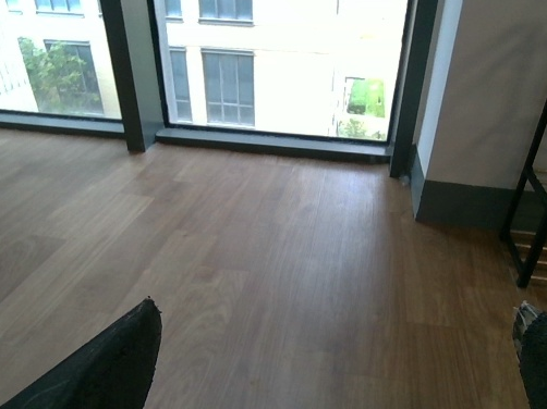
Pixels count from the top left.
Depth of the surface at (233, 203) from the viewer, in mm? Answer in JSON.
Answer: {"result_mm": 1192}
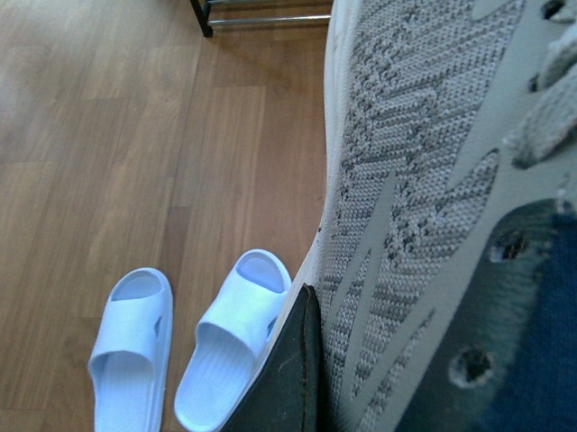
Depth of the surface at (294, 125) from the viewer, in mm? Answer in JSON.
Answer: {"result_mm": 583}
